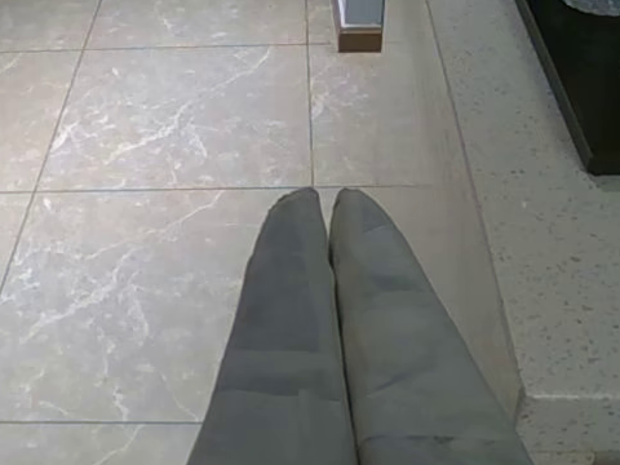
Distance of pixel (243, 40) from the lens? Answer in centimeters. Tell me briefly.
Looking through the camera, pixel (243, 40) is about 240.4 cm away.
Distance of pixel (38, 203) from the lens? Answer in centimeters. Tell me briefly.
Looking through the camera, pixel (38, 203) is about 183.1 cm away.
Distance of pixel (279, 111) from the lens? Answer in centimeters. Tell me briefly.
Looking through the camera, pixel (279, 111) is about 211.5 cm away.
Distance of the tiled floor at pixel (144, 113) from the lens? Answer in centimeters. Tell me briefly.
Looking through the camera, the tiled floor at pixel (144, 113) is about 212.3 cm away.
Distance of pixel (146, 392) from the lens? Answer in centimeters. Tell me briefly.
Looking through the camera, pixel (146, 392) is about 143.1 cm away.
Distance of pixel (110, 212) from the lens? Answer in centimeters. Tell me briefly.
Looking through the camera, pixel (110, 212) is about 181.3 cm away.
